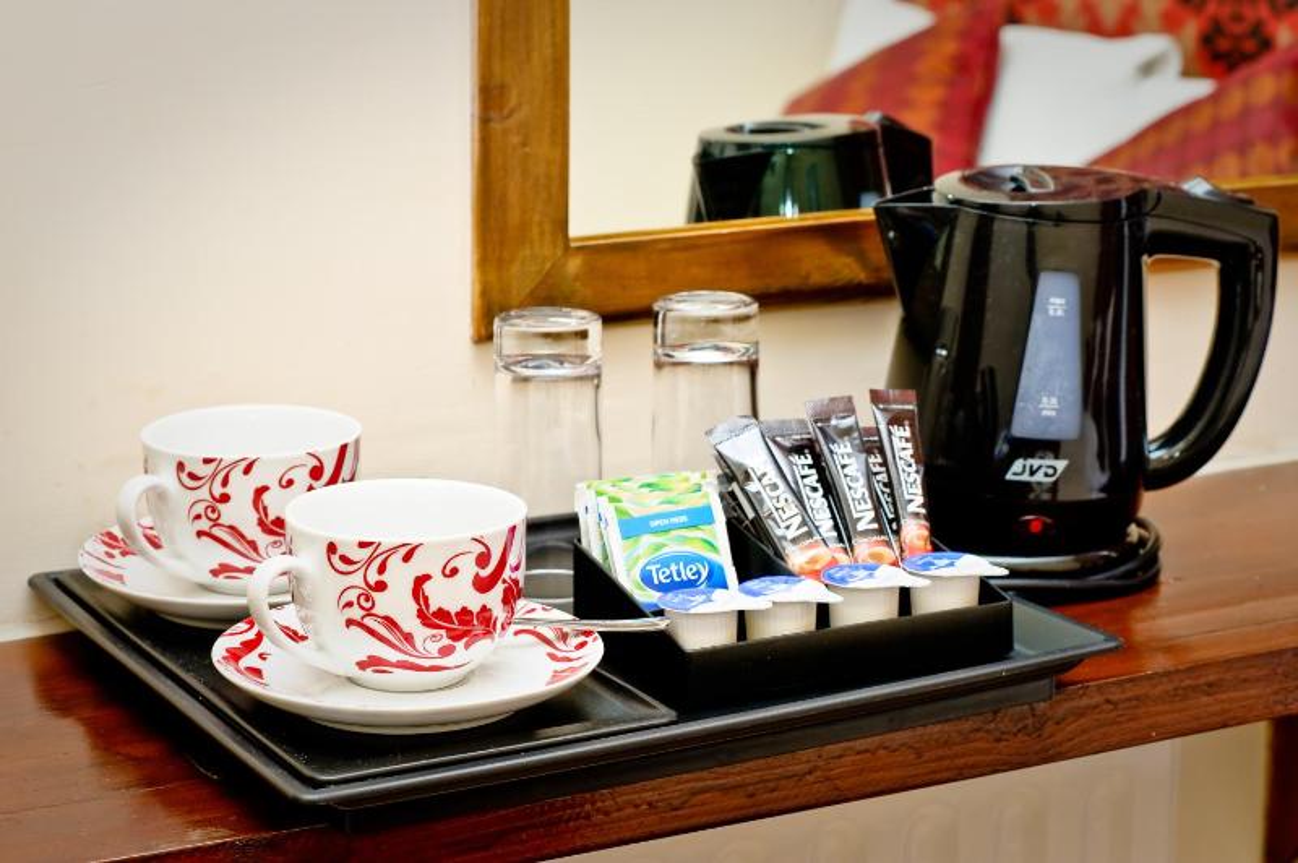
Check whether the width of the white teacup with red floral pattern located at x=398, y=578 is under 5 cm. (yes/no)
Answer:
no
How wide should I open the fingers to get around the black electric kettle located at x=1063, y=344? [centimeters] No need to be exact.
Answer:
18 cm
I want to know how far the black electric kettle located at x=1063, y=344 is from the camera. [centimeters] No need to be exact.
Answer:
122 cm
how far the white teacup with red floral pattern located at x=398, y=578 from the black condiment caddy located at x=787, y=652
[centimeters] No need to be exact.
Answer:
17 cm
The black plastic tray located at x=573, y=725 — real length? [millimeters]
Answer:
426 mm
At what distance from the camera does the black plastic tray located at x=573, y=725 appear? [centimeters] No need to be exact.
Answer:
105 cm
